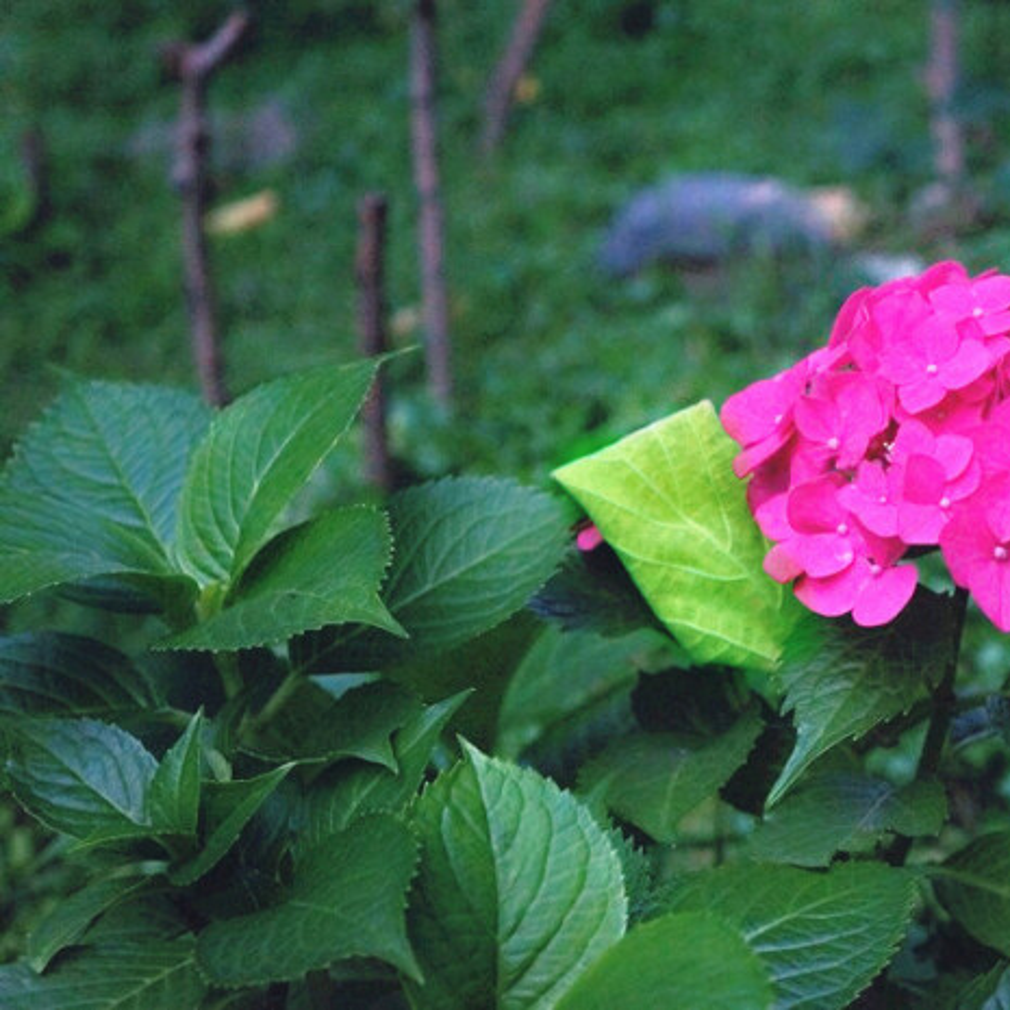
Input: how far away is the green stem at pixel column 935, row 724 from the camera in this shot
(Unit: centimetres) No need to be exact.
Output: 72 cm
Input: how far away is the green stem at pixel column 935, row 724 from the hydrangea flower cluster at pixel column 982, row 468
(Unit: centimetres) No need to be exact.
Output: 10 cm
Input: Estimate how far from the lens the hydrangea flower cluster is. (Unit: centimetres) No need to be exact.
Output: 66 cm
